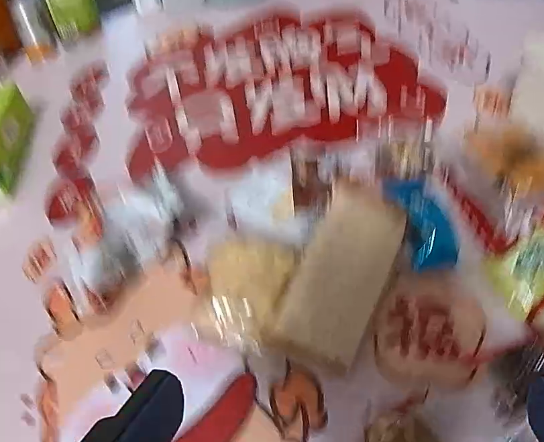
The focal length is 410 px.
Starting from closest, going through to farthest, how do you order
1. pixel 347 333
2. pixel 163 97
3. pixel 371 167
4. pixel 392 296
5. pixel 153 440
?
pixel 153 440 < pixel 347 333 < pixel 392 296 < pixel 371 167 < pixel 163 97

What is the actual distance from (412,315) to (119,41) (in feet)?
1.789

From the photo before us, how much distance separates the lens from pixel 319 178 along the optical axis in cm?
31.2

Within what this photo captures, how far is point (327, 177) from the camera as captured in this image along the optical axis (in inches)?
12.26

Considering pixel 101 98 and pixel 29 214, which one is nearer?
pixel 29 214

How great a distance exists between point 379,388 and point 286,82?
32.1cm

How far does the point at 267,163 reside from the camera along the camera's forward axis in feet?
1.175

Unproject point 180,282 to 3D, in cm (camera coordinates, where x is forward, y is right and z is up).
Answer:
(30.0, -6.9, -4.4)

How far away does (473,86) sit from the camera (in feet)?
1.316

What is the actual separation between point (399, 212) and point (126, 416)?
237 mm

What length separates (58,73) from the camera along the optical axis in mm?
524

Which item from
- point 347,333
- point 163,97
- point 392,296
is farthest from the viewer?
point 163,97

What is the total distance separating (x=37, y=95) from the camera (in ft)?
1.636

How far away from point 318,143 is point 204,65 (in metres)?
0.198

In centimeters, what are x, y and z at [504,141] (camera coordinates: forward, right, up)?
(29.0, 18.3, 6.8)

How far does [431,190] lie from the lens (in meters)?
0.295

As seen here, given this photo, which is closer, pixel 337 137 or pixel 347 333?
pixel 347 333

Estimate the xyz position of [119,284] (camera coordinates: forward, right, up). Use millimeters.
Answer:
(306, -121, -46)

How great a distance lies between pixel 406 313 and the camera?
0.865ft

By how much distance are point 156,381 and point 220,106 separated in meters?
0.350

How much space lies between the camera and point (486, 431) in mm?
209

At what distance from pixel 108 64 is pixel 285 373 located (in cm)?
46.8

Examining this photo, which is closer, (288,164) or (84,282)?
(84,282)
